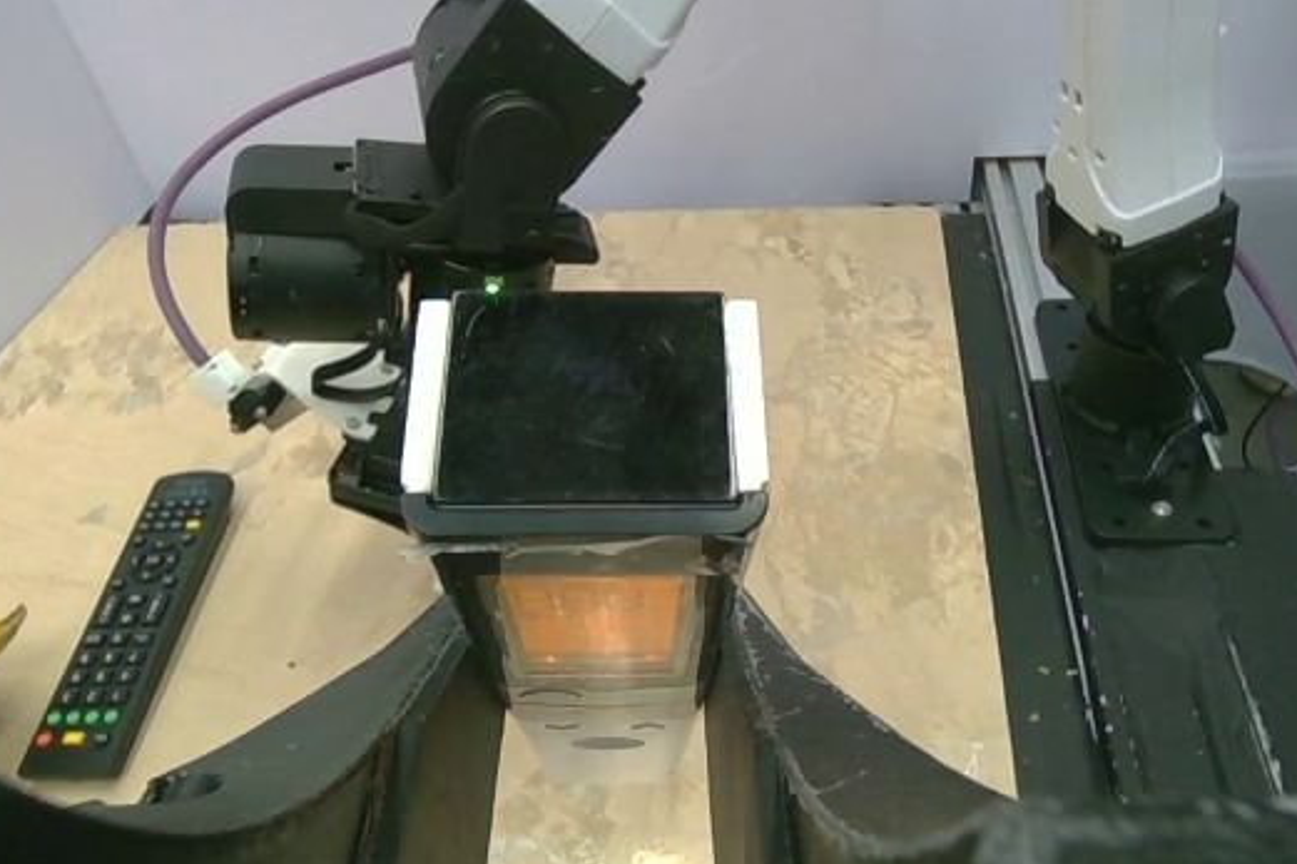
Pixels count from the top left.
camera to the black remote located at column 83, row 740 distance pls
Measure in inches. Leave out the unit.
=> 17.9
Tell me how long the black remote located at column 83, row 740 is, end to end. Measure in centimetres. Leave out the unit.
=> 18.0
